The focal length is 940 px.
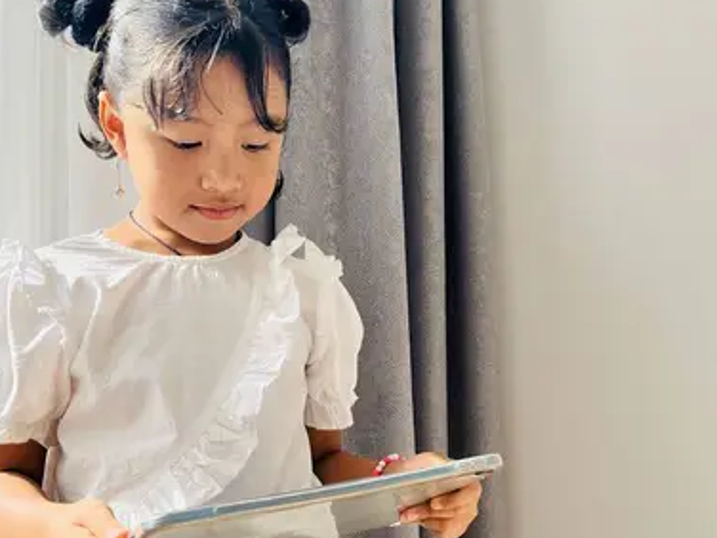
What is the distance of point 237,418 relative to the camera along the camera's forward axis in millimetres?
698

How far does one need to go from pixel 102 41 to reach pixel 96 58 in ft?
0.07

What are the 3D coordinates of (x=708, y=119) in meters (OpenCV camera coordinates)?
(0.41, -0.17, 1.11)

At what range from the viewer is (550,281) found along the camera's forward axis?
1.21 meters

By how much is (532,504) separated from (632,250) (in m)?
0.34

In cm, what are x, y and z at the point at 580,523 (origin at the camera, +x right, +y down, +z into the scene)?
(28, 32, 115)

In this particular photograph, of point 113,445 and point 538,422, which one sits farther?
point 538,422

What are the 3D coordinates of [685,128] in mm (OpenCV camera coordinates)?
(385, -164, 1123)

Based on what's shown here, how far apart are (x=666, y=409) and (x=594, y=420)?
3.6 inches

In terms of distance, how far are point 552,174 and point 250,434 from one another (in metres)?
0.66

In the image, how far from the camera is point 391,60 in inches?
44.8

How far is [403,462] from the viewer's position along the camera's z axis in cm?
79

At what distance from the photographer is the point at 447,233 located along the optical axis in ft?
4.11

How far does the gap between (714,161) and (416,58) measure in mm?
381

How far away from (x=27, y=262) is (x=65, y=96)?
0.91 feet

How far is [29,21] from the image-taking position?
895 millimetres

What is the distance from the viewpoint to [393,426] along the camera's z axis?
1070 millimetres

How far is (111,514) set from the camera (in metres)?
0.57

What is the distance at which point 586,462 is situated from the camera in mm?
1153

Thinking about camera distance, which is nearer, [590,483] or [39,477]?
[39,477]

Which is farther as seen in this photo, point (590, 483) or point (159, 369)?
point (590, 483)
